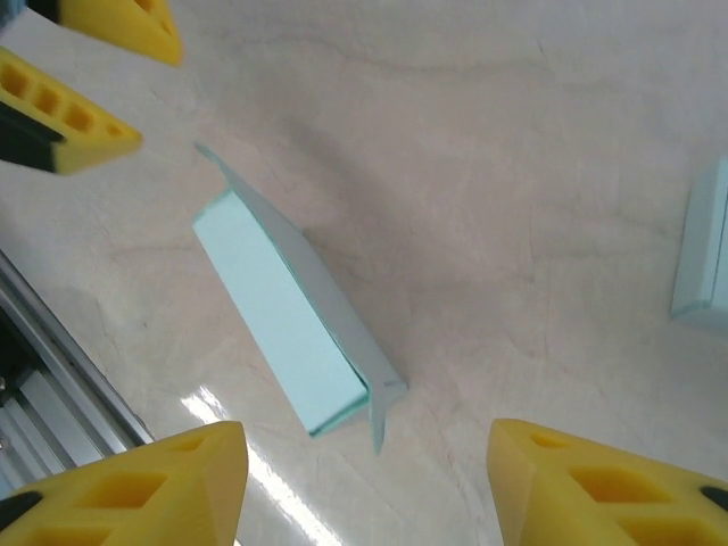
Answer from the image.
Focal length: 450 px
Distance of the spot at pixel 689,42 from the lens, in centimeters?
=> 35.1
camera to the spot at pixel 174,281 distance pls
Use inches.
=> 15.0
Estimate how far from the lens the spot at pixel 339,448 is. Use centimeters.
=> 32.0
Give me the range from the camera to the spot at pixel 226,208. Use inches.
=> 10.5
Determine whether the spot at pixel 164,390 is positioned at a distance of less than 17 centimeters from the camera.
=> No
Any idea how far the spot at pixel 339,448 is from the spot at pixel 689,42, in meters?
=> 0.416
